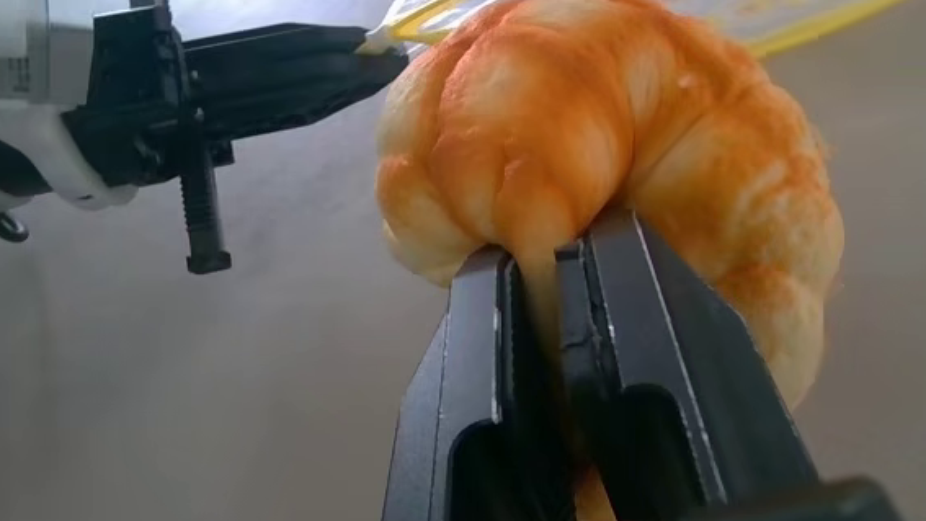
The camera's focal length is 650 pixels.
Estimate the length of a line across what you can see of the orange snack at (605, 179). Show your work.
Actual size: about 7.4 cm
Edge pixels: (379, 139), (844, 223)
Apparent size = sqrt((844 - 379)^2 + (223 - 139)^2) = 473 px
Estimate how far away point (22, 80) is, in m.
0.14
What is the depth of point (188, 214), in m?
0.20
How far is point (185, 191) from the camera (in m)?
0.20
